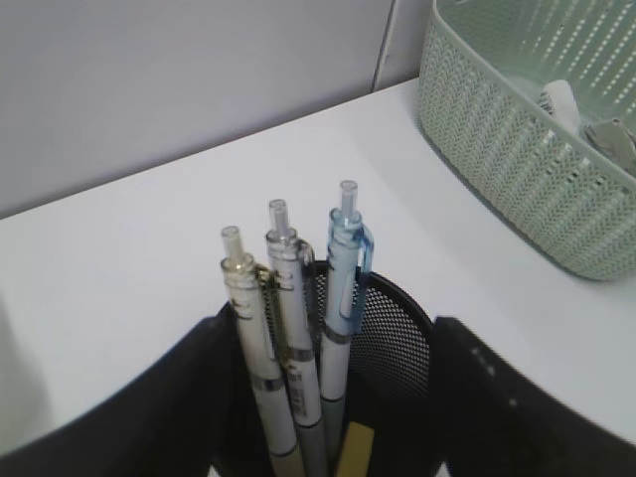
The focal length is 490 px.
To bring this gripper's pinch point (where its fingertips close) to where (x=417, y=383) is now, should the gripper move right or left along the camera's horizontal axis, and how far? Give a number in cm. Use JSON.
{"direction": "right", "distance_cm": 3.2}

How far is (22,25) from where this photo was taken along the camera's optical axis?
0.207 metres

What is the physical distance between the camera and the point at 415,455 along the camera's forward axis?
0.537 ft

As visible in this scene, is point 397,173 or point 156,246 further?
point 397,173

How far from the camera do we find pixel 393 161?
34.0 cm

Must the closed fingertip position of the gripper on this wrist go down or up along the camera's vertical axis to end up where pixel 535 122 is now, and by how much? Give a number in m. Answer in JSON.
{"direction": "up", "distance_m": 0.086}

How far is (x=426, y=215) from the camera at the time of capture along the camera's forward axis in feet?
1.036

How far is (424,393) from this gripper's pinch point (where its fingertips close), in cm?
6.3

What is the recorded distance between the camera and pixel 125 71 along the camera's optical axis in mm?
255

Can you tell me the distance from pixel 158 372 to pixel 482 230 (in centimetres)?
26.1

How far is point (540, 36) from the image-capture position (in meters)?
0.371

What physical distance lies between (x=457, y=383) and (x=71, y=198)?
0.887ft

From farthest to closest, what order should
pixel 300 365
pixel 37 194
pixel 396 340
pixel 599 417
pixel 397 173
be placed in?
pixel 397 173
pixel 37 194
pixel 599 417
pixel 396 340
pixel 300 365

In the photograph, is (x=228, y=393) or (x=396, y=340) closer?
(x=228, y=393)

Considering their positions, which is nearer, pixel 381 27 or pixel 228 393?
pixel 228 393

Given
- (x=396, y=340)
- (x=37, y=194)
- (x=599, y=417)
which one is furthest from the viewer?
(x=37, y=194)

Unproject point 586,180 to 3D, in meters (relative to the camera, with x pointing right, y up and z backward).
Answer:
(0.133, 0.019, -0.243)

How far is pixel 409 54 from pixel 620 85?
150 millimetres

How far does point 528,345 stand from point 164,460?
9.49 inches

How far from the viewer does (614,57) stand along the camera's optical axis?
346 mm

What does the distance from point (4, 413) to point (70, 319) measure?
0.050m

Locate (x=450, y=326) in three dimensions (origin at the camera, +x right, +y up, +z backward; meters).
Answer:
(0.030, -0.024, -0.110)

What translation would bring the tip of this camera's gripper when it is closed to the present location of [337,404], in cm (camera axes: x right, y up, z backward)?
(0.4, -2.8, -4.9)

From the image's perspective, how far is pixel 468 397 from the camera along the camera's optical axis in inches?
3.65

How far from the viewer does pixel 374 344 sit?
7.30 inches

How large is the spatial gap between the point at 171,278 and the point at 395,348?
146 millimetres

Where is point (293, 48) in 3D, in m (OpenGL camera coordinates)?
(-0.015, 0.108, -0.309)
